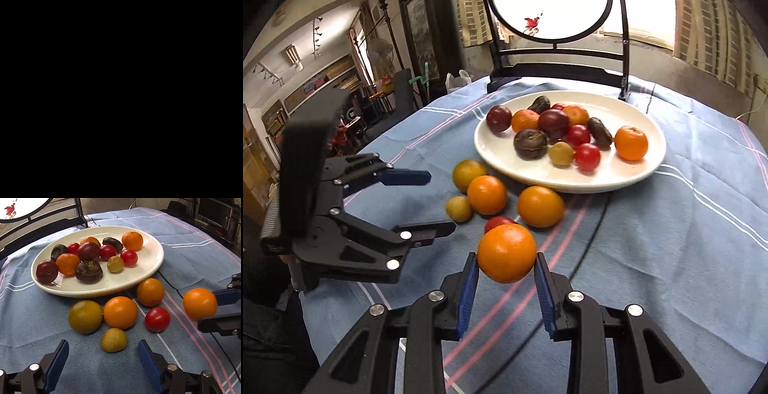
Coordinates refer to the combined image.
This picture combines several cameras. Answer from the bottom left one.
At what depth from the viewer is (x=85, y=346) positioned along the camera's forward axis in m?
0.13

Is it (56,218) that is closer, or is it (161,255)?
(161,255)

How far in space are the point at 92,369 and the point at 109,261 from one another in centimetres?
15.9

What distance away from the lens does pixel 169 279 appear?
0.21 metres

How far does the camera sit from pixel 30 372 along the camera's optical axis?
0.176 feet

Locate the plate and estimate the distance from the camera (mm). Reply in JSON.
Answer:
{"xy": [155, 264], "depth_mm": 196}

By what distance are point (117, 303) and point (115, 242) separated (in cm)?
15.0

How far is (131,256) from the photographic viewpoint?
0.21m

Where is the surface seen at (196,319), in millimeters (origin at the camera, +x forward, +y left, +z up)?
(107, -75, -21)

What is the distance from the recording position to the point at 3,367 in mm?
96

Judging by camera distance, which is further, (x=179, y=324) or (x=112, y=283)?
(x=112, y=283)

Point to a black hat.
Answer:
(174, 206)

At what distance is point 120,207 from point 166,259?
106.4 cm

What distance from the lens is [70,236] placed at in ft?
0.96

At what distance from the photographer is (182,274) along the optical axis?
0.21 metres

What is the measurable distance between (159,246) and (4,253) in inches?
18.72

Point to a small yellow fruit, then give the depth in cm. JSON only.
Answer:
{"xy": [114, 340], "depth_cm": 11.9}

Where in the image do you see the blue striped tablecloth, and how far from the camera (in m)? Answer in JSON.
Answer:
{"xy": [21, 306], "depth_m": 0.174}

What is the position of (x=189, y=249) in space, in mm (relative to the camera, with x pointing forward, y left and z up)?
(298, -190, 128)

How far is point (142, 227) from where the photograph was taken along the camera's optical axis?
0.41 meters

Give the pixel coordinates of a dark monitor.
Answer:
(213, 211)
